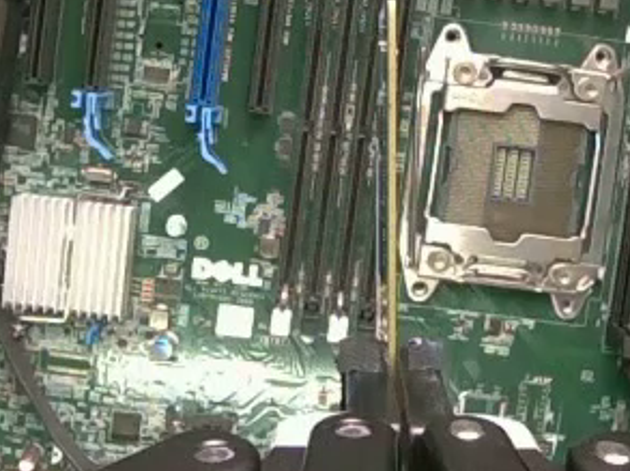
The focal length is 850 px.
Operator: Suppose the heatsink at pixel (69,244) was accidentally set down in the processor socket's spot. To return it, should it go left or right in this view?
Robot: Left.
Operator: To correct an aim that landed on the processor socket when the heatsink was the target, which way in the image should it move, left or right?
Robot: Left.
